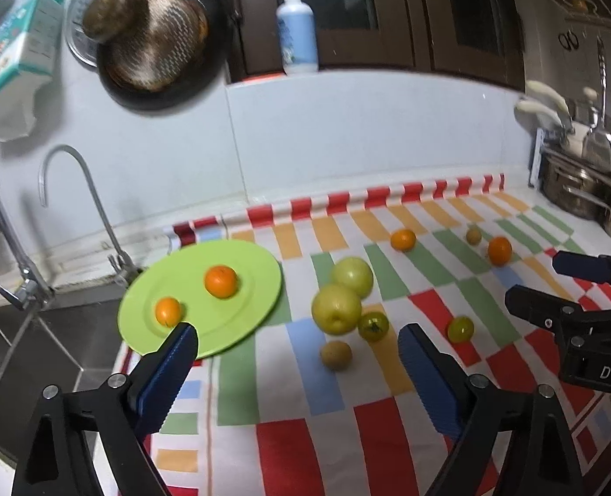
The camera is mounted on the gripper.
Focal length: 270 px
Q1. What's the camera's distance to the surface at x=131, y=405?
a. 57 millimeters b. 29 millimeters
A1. a

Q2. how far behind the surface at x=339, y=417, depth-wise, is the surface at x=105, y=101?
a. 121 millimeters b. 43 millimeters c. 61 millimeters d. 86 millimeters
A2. a

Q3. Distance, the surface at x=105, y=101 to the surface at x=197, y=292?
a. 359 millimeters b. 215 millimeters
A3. a

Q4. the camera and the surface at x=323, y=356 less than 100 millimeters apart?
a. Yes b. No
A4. b

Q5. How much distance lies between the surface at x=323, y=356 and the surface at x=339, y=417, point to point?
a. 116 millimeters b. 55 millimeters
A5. b

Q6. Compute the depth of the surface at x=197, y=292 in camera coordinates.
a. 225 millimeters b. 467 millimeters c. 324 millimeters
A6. c

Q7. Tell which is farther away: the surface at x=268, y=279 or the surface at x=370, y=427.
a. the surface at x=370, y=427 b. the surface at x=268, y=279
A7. b

